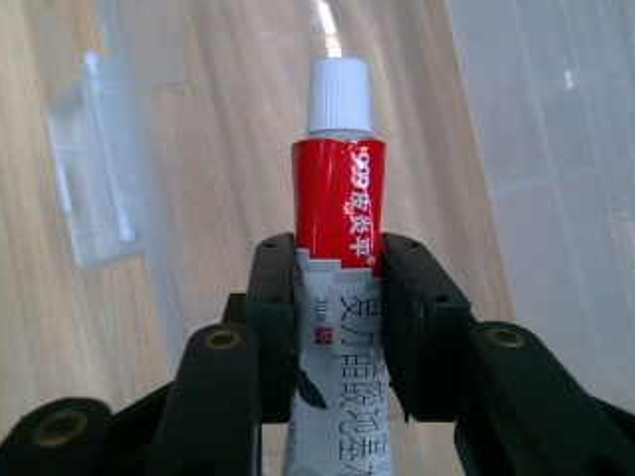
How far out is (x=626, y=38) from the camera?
0.305 meters

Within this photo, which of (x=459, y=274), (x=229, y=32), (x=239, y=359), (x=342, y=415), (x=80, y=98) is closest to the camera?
(x=239, y=359)

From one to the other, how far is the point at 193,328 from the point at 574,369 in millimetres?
242

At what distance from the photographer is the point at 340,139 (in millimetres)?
91

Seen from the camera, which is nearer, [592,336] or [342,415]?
[342,415]

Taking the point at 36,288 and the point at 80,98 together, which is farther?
the point at 36,288

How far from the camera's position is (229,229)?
0.238m

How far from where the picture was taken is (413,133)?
264 millimetres

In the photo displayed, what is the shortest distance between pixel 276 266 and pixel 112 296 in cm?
16.7

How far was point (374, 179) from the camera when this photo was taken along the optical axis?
93mm

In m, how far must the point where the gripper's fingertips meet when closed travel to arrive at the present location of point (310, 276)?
0.021

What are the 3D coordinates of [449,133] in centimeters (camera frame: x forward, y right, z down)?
(26.9, 8.1, -6.4)

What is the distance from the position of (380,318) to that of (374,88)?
199 mm

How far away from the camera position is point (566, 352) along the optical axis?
28.3 cm

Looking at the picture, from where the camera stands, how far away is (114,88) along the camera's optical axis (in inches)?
5.37

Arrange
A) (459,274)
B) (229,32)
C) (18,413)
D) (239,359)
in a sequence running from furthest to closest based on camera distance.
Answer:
(459,274)
(229,32)
(18,413)
(239,359)

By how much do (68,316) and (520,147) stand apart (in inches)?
11.16

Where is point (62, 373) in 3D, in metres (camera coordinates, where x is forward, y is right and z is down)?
(0.214, -0.131, 0.070)

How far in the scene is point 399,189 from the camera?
10.25 inches

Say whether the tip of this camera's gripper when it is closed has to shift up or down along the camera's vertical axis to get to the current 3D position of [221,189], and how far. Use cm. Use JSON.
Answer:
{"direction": "up", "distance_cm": 3.6}

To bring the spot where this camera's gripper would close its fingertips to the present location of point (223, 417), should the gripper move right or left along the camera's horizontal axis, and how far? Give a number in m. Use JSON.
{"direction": "left", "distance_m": 0.016}

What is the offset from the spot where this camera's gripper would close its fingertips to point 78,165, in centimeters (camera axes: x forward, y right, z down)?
(5.6, -10.1, -3.8)

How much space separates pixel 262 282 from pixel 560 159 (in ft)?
0.889

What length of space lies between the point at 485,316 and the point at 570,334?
0.062 m

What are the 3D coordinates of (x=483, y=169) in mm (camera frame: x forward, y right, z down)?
(273, 103, -43)

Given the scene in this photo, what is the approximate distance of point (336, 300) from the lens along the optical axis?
0.091 m

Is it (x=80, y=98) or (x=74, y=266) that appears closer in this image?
(x=80, y=98)
